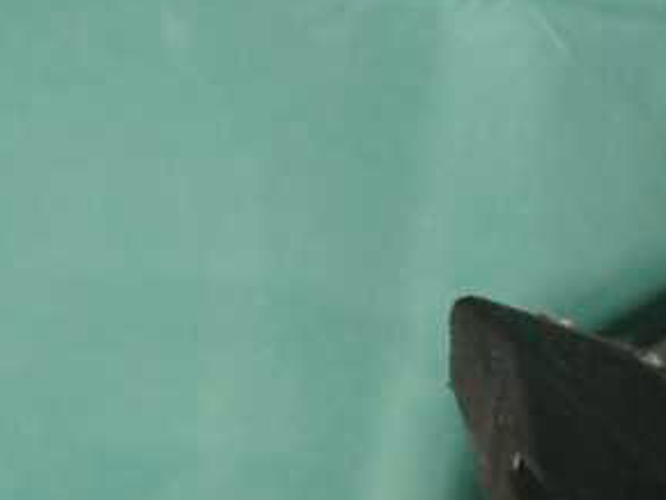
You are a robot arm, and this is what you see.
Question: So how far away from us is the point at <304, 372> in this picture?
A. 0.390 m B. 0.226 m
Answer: A

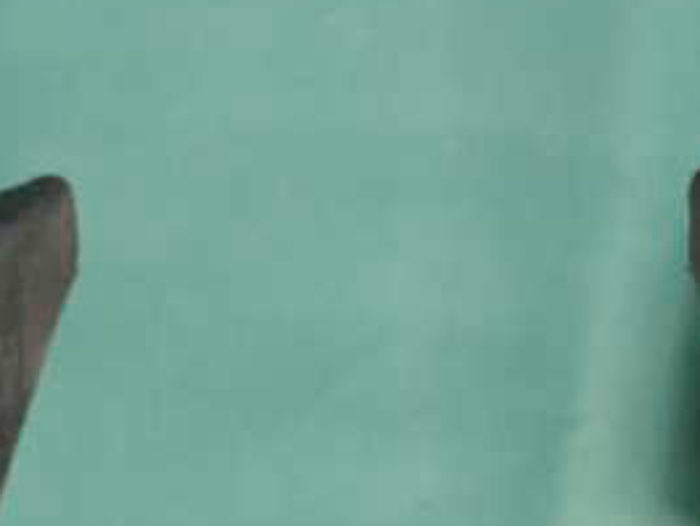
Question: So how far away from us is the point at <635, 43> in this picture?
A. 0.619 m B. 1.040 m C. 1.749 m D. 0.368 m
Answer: D

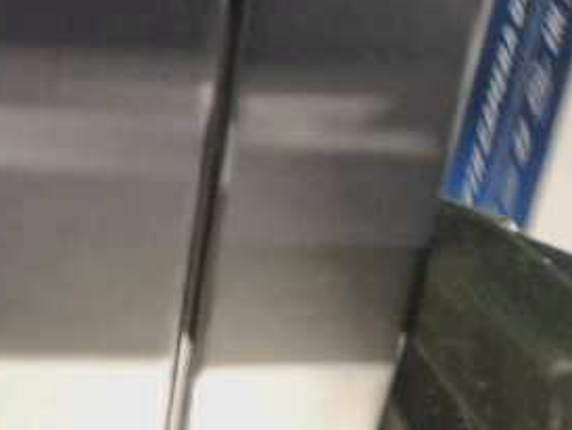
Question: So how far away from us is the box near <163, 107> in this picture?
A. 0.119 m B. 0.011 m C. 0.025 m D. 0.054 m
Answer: A

